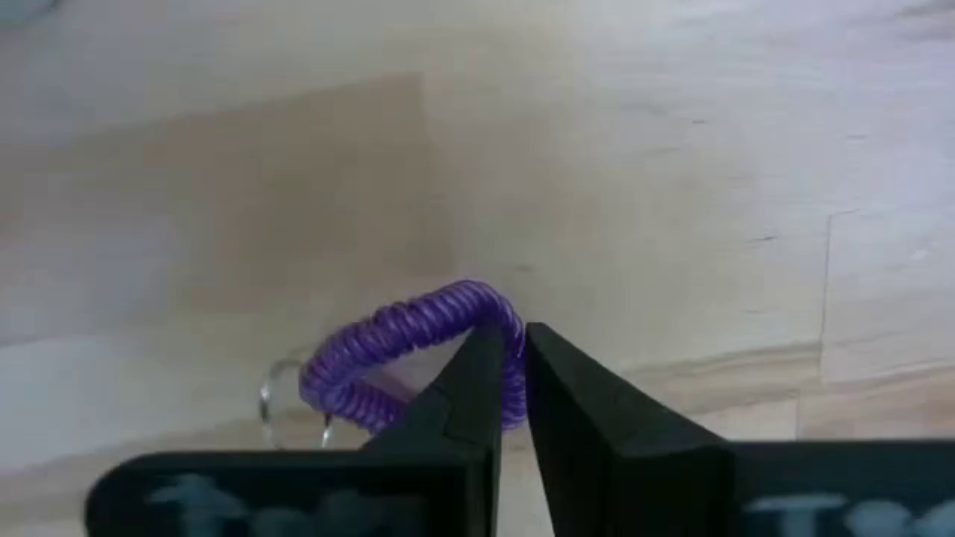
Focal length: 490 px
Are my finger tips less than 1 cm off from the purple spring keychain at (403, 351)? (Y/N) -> N
